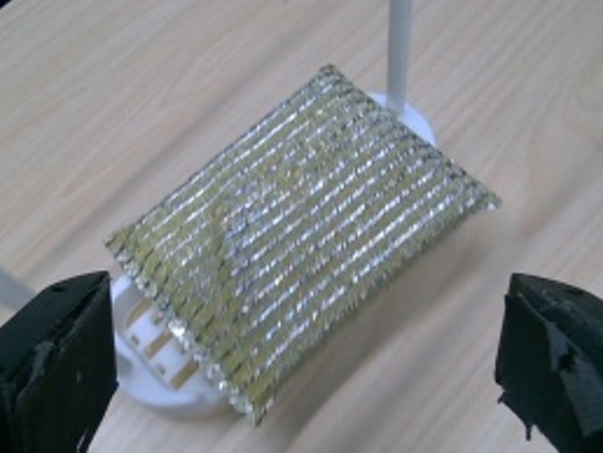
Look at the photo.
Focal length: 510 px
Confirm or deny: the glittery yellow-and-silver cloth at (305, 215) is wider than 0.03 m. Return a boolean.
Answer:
true
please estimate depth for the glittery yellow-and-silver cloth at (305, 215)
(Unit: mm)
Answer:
That's 189 mm.
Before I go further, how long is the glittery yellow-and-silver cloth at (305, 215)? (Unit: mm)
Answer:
I'd guess 119 mm.
